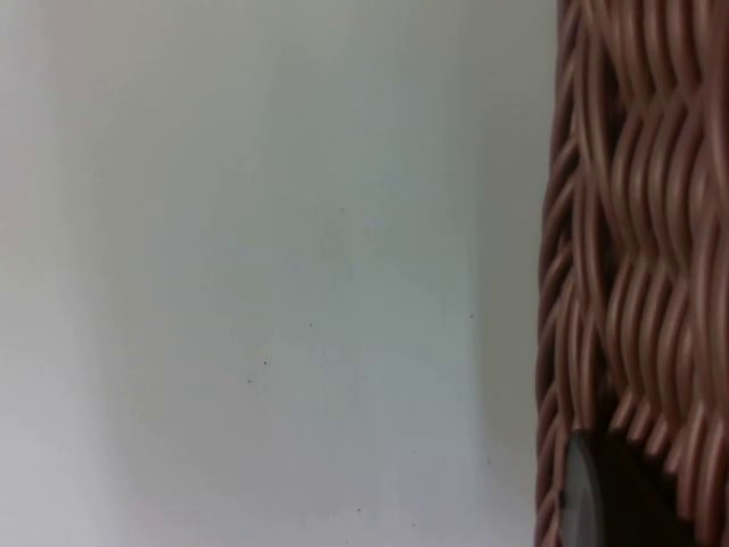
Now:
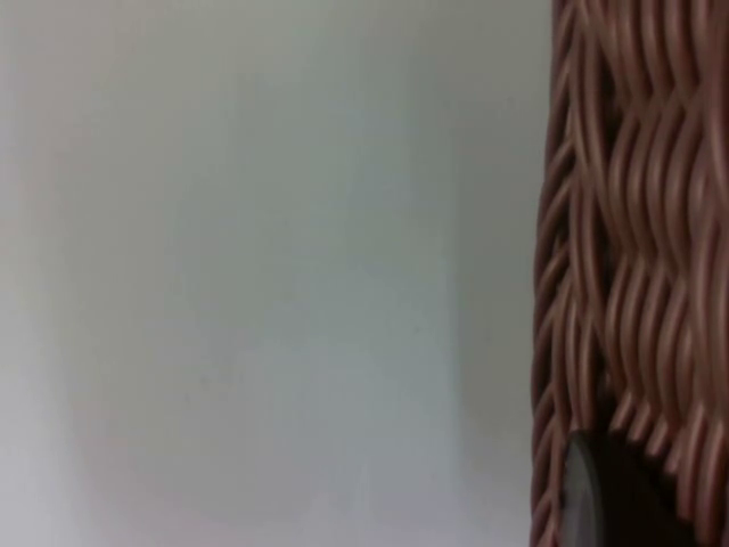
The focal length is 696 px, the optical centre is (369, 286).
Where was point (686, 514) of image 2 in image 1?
on the gripper
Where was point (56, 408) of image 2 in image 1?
[128, 392]
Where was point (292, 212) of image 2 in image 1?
[350, 205]
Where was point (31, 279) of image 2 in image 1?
[105, 269]
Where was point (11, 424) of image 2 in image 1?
[86, 407]
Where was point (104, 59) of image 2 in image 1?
[173, 57]
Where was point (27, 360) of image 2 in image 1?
[102, 346]
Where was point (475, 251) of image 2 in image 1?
[531, 243]
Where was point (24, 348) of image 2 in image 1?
[98, 334]
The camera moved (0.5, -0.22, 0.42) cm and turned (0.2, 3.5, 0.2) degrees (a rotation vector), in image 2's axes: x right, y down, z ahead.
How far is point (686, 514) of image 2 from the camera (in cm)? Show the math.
In image 1: it moves with the camera, so can't triangulate
Estimated depth ~ 11.1 cm
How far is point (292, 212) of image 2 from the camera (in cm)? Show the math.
In image 1: (350, 205)
Lens distortion: small
Corrected for the turn = (350, 205) rotated by (-0.2, -3.5, -0.2) degrees = (307, 207)
Parallax in x = 307 - 292 = 15 px
Pixels from centre = 307 - 369 = -62 px
Depth = (focal length * move right - pixels from centre * move ahead) / parallax = (696 * 0.5 - (-62) * 0.42) / 15 = (348 - (-26.04)) / 15 = 374.04 / 15 = 24.9 cm
